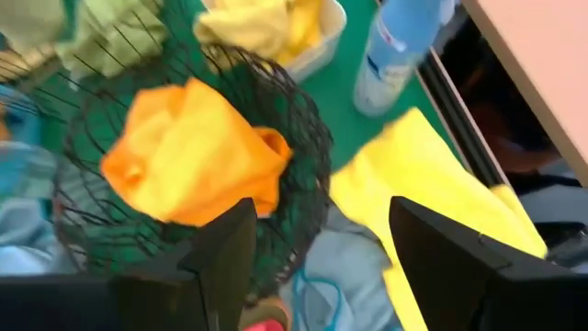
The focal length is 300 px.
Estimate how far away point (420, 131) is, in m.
0.395
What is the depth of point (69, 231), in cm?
32.3
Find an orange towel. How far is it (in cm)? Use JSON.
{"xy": [190, 161], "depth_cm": 29.9}
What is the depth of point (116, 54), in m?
0.436
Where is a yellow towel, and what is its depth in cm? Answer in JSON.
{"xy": [272, 27], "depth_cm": 36.6}
